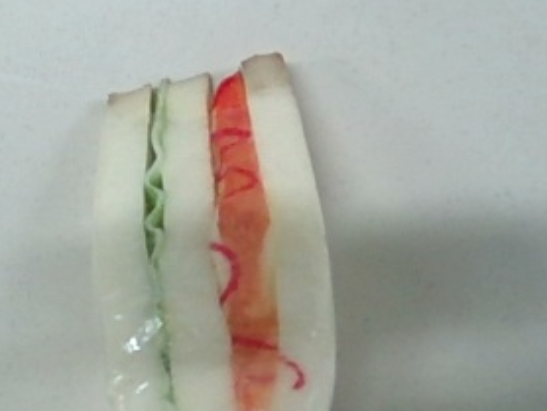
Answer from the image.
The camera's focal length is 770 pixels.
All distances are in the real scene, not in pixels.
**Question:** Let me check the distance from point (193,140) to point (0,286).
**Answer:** around 2.9 in

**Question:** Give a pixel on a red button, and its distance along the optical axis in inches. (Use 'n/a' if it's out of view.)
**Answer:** n/a

